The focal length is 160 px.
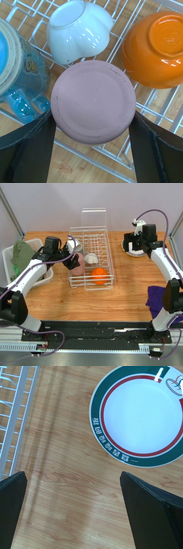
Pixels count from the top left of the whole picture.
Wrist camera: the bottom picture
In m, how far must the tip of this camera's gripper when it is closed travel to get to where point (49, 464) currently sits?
0.197

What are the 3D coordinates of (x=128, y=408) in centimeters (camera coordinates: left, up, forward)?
(-7.1, 9.6, 33.0)

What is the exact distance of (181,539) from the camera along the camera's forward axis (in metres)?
0.070

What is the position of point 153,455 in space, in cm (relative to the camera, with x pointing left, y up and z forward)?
(-11.4, 0.4, 31.6)

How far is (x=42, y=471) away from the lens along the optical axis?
0.332 metres

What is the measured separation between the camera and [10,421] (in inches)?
8.96

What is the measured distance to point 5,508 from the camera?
0.327 feet

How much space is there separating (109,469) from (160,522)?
25.4 centimetres

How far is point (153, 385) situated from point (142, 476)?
0.179 m

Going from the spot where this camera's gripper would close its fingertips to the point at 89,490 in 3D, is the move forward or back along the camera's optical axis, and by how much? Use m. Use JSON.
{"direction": "forward", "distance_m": 0.185}

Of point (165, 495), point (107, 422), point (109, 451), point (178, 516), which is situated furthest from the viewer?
point (107, 422)

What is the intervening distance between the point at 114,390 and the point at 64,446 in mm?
150

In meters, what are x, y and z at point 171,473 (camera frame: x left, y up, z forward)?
(-0.156, -0.031, 0.343)

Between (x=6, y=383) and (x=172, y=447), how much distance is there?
362mm

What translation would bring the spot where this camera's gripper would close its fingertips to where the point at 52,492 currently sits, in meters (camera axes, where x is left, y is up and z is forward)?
(0.064, -0.055, 0.182)

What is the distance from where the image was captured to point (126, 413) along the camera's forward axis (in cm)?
33.0

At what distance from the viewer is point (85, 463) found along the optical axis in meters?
0.337

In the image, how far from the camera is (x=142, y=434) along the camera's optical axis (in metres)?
0.327

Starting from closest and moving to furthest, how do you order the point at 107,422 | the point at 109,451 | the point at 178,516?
the point at 178,516 < the point at 109,451 < the point at 107,422

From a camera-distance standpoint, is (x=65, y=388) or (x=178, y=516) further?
(x=65, y=388)

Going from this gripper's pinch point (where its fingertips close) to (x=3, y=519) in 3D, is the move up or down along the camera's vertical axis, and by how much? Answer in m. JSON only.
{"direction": "down", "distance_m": 0.022}

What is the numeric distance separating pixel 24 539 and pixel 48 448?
19.6 cm

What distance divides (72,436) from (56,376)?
0.134m

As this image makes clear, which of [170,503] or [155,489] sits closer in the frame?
[170,503]

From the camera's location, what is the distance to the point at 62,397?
34.2 cm

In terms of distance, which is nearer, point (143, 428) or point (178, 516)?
point (178, 516)

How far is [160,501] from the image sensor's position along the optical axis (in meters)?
0.084
